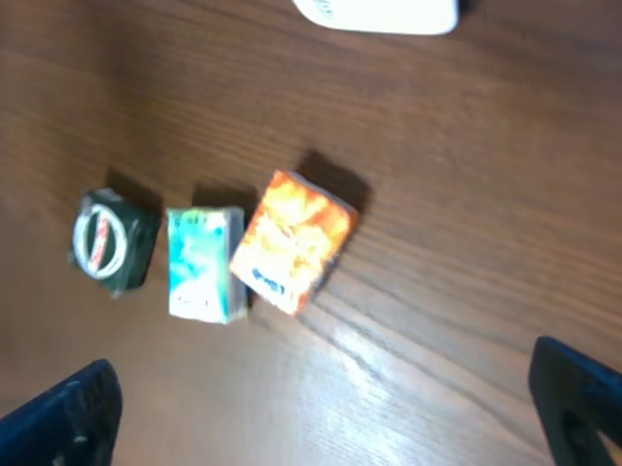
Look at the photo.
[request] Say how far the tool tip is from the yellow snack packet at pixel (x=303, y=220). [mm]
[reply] Approximately 155 millimeters
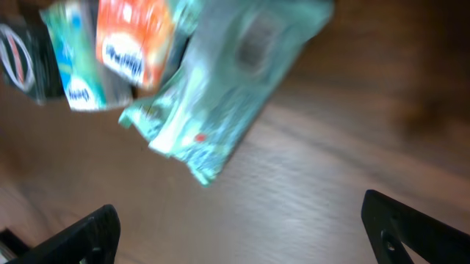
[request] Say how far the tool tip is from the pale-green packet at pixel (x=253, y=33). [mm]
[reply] Approximately 79 millimeters
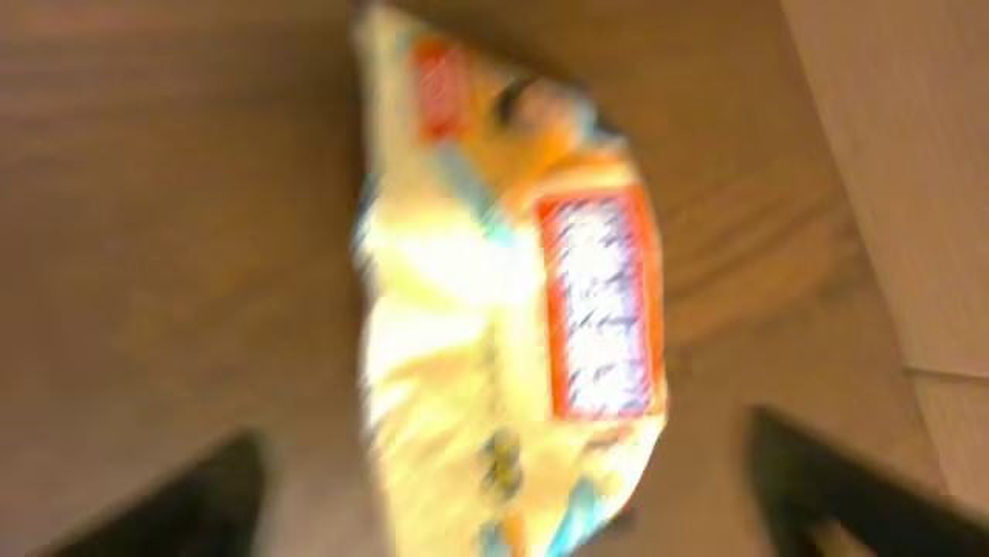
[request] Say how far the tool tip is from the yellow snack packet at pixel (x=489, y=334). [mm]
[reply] Approximately 108 millimeters
